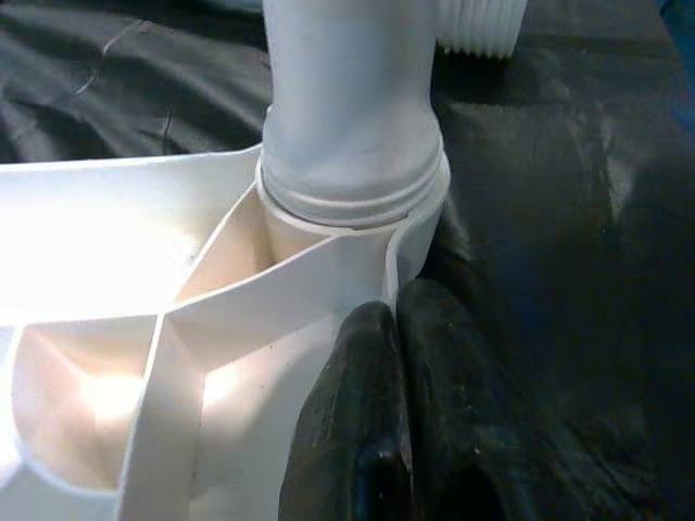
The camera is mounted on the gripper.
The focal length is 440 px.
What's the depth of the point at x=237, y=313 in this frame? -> ~4.8 inches
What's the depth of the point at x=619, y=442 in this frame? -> ~4.4 inches
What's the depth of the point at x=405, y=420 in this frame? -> ~2.5 inches
